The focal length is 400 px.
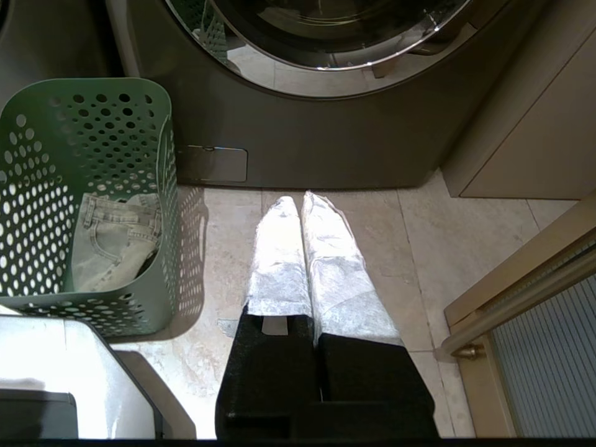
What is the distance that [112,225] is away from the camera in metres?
0.743

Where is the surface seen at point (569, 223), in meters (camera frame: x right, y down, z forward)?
(0.346, 0.000, 0.539)

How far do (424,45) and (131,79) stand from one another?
486mm

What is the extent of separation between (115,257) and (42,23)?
1.309 feet

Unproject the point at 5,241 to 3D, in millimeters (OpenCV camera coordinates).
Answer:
(-442, 28, 572)

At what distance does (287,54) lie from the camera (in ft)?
2.114

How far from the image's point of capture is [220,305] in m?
0.804

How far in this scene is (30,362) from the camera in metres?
0.465

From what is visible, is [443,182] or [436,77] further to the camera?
[443,182]

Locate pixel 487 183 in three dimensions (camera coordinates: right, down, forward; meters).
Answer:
(0.442, -0.093, 0.979)

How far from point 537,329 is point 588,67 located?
1.483ft

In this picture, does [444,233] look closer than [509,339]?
No

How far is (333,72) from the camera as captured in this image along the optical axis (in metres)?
0.670

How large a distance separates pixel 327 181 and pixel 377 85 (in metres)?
0.289

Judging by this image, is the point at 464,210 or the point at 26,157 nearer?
the point at 26,157

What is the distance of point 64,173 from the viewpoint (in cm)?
75.7

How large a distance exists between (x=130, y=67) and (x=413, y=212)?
2.263 feet

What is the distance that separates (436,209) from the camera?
99.8cm

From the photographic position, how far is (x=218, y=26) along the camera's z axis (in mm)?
592

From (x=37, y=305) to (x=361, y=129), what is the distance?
2.074ft

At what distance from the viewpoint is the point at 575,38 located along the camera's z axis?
67.3 cm
